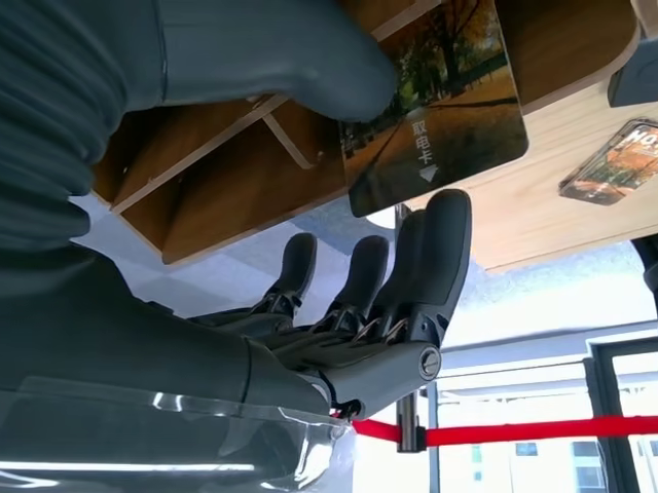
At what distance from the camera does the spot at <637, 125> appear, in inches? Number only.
9.2

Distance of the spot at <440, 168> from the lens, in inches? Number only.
4.1

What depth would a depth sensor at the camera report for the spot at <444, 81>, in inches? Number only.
4.1

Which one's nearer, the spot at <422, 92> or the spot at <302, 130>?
spot at <422, 92>

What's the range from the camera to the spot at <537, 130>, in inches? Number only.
9.8

